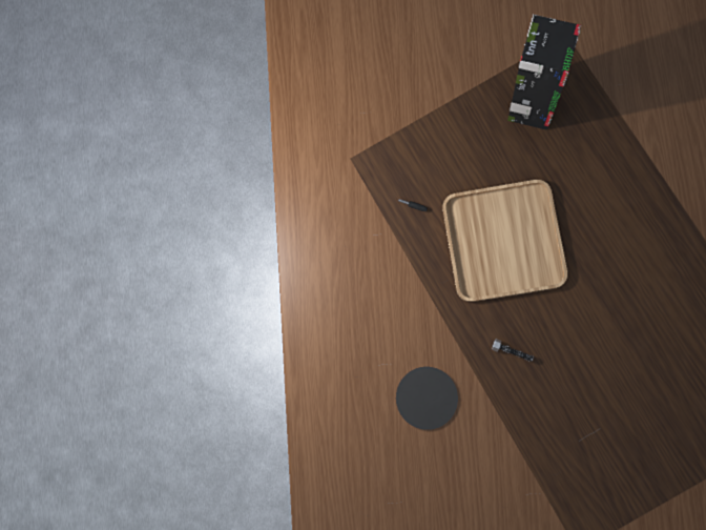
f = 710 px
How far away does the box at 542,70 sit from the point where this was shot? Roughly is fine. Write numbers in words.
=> Nine hundred thirty-four millimetres
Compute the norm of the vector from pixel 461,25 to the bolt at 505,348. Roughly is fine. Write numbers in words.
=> Five hundred thirty-nine millimetres
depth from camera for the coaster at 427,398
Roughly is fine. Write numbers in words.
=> One thousand eighty-five millimetres
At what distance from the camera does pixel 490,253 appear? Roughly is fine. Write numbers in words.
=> One thousand one hundred seven millimetres
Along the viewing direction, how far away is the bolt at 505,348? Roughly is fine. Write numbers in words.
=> One thousand seventy-three millimetres
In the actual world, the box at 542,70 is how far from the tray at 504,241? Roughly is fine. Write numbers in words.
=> Two hundred eighty-one millimetres
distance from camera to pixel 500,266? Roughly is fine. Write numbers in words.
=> One thousand one hundred two millimetres
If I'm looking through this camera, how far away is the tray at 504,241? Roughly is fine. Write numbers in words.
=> One thousand one hundred seven millimetres
